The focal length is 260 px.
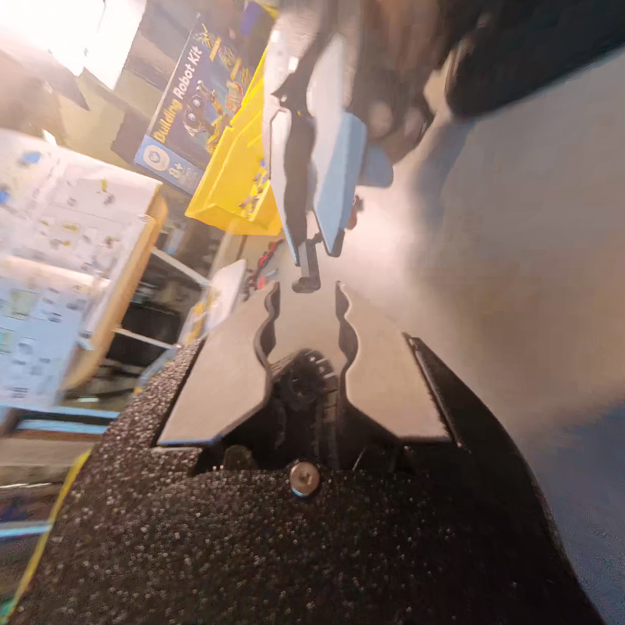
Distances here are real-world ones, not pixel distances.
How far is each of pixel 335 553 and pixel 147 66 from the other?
2.684 feet

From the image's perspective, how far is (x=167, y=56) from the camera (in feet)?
1.793

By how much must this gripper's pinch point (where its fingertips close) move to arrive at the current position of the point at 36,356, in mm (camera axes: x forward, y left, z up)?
(173, 342, -69)

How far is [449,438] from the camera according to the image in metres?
0.064

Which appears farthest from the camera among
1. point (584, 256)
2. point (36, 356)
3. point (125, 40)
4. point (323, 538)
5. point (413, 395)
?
point (125, 40)

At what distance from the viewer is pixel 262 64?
48.6 cm

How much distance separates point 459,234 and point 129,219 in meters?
0.457

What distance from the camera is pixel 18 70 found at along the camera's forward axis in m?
0.429

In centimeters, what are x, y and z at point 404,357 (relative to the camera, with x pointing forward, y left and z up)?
(8.7, -3.0, -1.5)

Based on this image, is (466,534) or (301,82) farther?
(301,82)

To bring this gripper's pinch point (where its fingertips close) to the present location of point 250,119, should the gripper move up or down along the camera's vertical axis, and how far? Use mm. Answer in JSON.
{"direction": "up", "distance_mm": 347}

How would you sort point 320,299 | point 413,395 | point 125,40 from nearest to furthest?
point 413,395, point 320,299, point 125,40

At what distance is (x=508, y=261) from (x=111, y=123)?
759 mm

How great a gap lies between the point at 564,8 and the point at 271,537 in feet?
0.905

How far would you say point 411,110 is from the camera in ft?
0.541

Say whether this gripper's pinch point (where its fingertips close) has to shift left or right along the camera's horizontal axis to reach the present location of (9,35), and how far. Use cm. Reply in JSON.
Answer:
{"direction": "left", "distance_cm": 45.6}

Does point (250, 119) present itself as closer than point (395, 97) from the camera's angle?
No

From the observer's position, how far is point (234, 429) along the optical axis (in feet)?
0.212

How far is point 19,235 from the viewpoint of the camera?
36.3 cm

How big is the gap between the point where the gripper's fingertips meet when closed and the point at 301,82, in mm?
124

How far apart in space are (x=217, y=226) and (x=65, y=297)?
29.3 cm

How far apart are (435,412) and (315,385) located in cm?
14.6

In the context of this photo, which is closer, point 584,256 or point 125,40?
point 584,256

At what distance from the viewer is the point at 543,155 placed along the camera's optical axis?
0.150 metres

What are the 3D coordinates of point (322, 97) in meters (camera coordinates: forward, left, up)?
(0.133, -0.005, 0.110)

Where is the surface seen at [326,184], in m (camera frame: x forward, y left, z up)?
(0.131, -0.007, 0.064)

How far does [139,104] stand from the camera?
553mm
